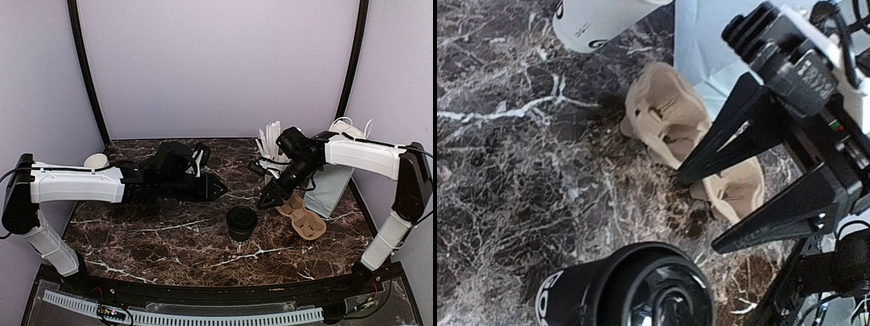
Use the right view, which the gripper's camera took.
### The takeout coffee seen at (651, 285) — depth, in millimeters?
approximately 170 millimeters

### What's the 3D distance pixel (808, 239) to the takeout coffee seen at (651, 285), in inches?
approximately 18 inches

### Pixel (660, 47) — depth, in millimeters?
approximately 432 millimeters

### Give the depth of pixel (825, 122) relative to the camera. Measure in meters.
approximately 0.17 meters

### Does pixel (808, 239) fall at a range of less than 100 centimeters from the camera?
yes

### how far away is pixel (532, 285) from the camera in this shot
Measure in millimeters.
approximately 243 millimeters

